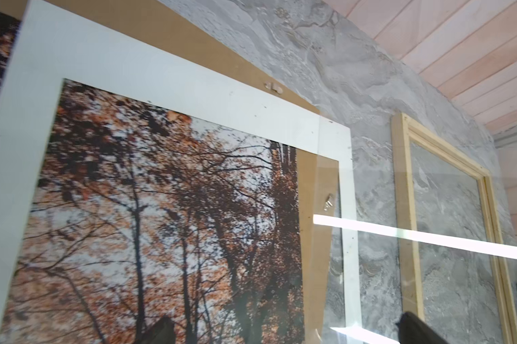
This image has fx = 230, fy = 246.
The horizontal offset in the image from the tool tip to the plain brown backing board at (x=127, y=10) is 129 mm left.
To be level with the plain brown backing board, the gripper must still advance 173 mm.
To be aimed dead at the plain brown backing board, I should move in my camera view up.
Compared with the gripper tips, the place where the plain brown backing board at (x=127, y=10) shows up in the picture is higher.
